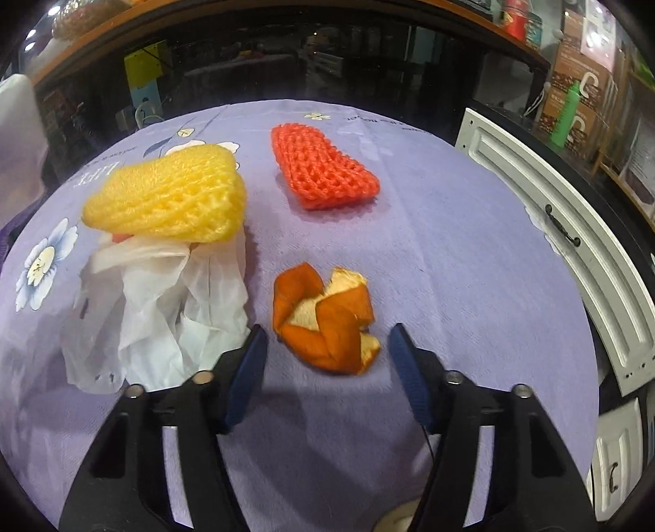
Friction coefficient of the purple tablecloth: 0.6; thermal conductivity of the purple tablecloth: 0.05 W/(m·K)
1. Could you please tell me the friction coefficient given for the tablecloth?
The tablecloth's friction coefficient is given as 0.6.
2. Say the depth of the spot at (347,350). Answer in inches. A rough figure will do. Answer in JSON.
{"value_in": 4}
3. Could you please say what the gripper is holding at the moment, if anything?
Nothing, it is open.
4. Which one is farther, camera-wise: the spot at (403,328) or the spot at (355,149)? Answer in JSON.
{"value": "spot at (355,149)"}
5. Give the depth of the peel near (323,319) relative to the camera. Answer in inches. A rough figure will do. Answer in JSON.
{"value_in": 4}
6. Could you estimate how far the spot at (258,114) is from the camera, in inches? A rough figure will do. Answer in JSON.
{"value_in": 13}
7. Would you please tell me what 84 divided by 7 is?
It is 12.
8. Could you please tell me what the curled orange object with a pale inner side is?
It looks like a piece of orange citrus peel.
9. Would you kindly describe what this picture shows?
A black two-fingered gripper reaches over a round table with a purple cloth, on which lie an orange peel, a crumpled white plastic bag and red and yellow foam nets.
